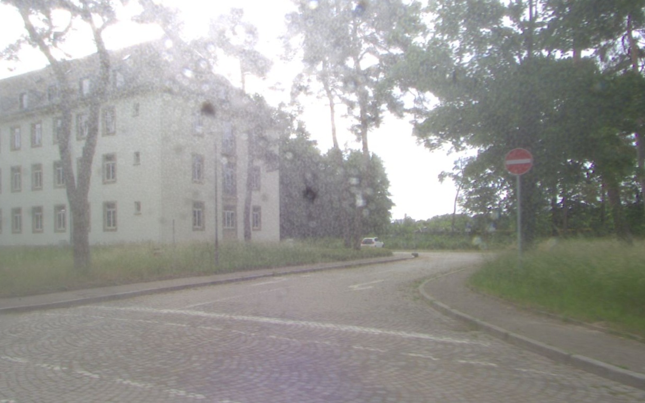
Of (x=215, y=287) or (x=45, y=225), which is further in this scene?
(x=45, y=225)

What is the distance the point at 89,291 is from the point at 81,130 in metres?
30.7

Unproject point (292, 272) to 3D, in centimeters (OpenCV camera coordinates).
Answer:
(-134, 292, 2208)

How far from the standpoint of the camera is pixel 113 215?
38.4 meters

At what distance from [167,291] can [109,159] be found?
27881 mm

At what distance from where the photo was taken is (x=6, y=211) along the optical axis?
4399cm

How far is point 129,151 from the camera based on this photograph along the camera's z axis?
37.6 metres

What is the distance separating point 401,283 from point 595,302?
9081 mm

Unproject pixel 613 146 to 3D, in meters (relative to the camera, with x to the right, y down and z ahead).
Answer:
(9.15, -1.62, 17.73)

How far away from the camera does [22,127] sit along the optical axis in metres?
43.3

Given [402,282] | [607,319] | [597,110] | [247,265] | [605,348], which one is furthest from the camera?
[247,265]

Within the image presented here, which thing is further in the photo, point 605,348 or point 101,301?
point 101,301

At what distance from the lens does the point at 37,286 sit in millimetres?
13434

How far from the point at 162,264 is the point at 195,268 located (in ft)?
4.87

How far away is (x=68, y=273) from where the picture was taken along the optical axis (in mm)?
14903

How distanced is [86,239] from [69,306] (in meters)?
5.26

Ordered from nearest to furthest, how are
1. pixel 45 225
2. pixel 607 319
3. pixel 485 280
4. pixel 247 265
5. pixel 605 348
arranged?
pixel 605 348
pixel 607 319
pixel 485 280
pixel 247 265
pixel 45 225

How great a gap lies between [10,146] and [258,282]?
37433 millimetres

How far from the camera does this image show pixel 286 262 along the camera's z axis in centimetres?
2515

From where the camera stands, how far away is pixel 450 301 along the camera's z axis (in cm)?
1211

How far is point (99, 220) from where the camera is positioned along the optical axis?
38.8 m

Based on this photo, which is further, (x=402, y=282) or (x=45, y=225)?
(x=45, y=225)

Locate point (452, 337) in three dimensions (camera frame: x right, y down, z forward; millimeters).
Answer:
(2046, 2090, 8409)
